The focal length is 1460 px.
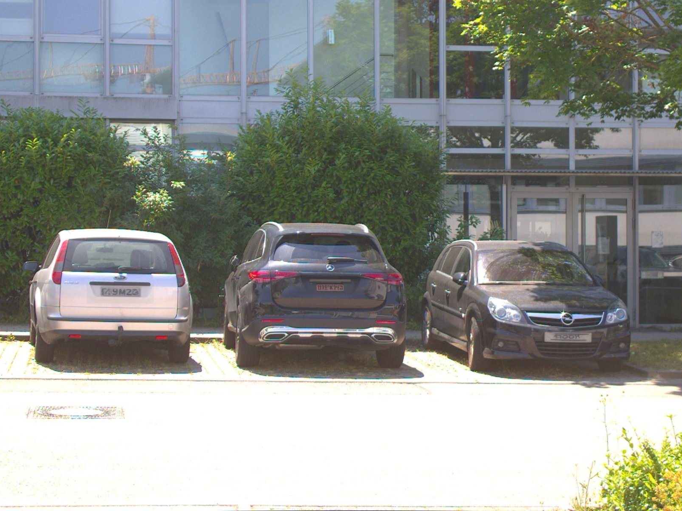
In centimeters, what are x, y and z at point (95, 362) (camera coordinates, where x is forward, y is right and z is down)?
(1632, -274, 119)

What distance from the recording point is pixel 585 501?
8972mm

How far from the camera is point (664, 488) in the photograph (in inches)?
296

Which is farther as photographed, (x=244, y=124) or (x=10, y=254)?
(x=244, y=124)

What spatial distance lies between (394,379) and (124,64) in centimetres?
1199

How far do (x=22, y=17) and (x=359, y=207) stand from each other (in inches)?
298

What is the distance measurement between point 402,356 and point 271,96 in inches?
415

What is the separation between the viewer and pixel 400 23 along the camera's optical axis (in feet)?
90.7

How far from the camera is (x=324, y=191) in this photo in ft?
71.4

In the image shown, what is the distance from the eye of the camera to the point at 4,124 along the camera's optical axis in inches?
864

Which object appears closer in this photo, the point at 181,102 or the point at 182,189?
the point at 182,189

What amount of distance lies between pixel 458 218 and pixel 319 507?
1818 centimetres

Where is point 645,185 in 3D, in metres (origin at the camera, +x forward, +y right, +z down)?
(26.70, 5.56, -1.27)

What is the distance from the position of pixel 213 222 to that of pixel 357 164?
2.33 m

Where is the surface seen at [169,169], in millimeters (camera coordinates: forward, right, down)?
(22039, -2593, -1295)

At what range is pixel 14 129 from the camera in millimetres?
21661

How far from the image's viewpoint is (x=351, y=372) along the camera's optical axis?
1606cm

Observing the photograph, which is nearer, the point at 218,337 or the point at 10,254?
the point at 218,337

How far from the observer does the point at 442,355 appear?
60.6 ft

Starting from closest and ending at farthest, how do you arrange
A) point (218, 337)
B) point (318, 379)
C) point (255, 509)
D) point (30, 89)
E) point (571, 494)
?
point (255, 509), point (571, 494), point (318, 379), point (218, 337), point (30, 89)

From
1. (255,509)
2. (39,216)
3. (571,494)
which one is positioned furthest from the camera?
(39,216)

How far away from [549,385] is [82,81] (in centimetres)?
1294

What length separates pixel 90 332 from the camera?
615 inches
